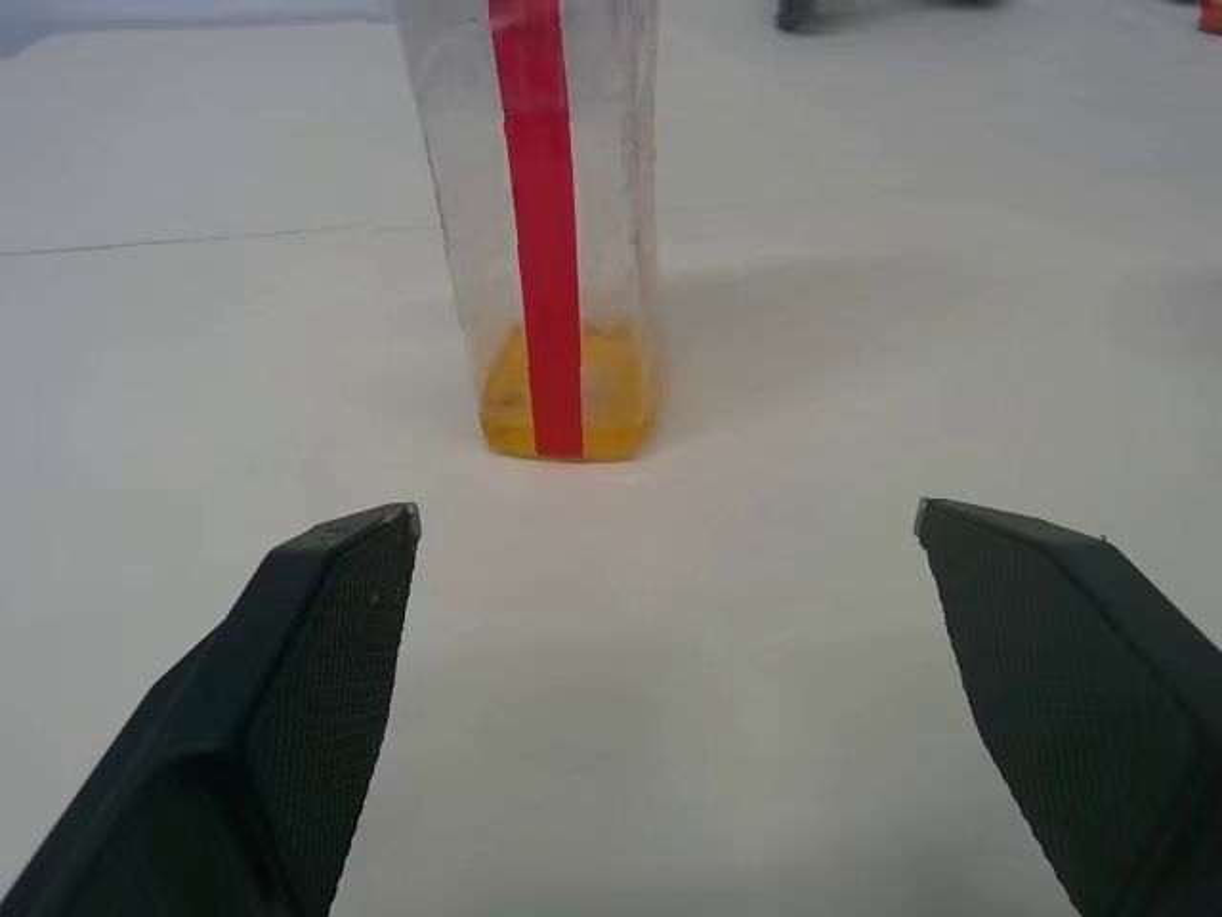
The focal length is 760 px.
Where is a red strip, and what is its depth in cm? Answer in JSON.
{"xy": [527, 46], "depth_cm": 14.1}
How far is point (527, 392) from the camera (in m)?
0.18
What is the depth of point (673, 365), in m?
0.22
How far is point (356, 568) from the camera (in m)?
0.08
